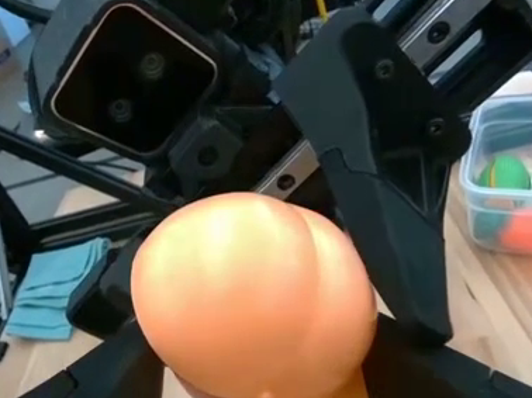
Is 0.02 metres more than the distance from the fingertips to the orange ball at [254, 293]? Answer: nope
